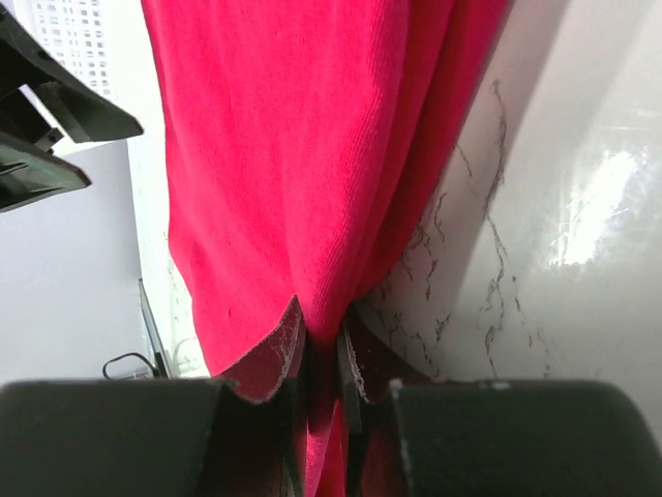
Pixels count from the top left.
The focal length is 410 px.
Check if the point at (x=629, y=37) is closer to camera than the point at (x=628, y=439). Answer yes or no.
no

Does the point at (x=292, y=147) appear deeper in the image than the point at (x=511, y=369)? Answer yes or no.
yes

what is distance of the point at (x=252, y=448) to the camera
0.048 metres

